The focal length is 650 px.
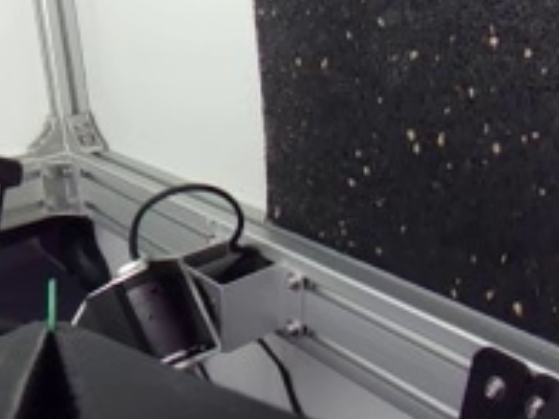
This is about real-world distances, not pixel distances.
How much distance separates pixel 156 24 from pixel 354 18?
266 mm

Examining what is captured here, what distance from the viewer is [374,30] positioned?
39.2 cm

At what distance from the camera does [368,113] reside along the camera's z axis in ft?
1.373

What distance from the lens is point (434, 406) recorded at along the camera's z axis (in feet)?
1.346

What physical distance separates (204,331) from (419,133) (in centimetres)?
18.9

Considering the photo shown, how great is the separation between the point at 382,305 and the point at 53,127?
1.667 feet

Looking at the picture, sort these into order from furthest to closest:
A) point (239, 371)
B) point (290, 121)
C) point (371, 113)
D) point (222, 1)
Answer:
point (239, 371) > point (222, 1) > point (290, 121) > point (371, 113)

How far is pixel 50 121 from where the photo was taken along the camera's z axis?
763 mm

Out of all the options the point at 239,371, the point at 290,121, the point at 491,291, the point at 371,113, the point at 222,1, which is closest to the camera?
the point at 491,291

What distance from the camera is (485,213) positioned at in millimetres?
370

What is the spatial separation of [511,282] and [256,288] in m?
0.192

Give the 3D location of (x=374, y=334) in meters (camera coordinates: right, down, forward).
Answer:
(0.067, 0.083, 0.439)

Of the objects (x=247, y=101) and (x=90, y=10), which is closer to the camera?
(x=247, y=101)

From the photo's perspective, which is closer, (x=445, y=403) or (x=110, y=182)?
(x=445, y=403)

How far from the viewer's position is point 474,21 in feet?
1.104

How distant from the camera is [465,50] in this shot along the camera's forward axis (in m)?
0.348

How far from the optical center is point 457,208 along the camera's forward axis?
0.384m

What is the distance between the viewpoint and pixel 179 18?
567 millimetres

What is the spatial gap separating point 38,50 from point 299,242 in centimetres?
44.9

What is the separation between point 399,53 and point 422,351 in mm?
182

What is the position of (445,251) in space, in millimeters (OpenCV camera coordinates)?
(105, 26, 399)

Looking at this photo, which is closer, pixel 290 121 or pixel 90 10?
pixel 290 121

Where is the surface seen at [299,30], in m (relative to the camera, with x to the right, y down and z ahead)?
(0.018, -0.121, 0.440)
